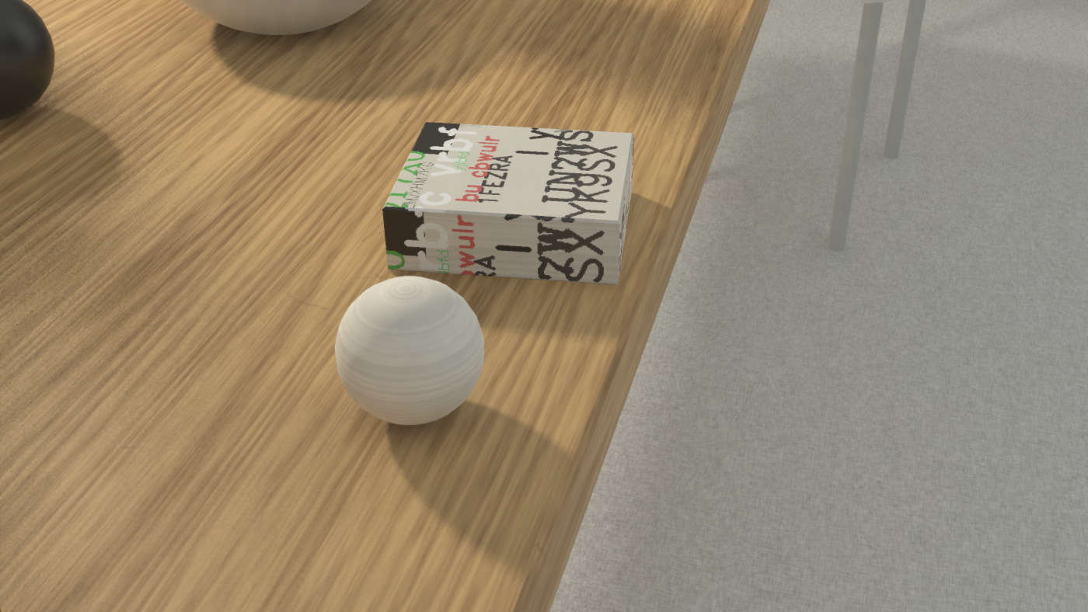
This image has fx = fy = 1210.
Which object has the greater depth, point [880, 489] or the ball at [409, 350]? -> Point [880, 489].
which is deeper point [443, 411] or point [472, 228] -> I'd go with point [472, 228].
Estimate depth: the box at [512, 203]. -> Somewhere near 0.411 m.
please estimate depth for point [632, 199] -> I'd estimate 0.466 m.
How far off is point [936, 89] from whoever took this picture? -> 2.582 m from the camera.
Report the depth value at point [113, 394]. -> 0.367 m, roughly.
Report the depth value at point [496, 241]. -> It's roughly 0.412 m from the lens.
